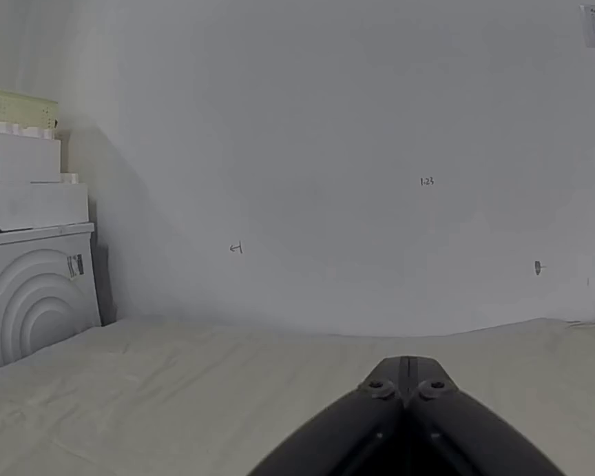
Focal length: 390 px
pixel (474,73) depth estimate (centimetres): 102
closest to lens, pixel (231,133) or pixel (463,163): pixel (463,163)
pixel (252,412) to pixel (383,249) dist (centimetres): 64
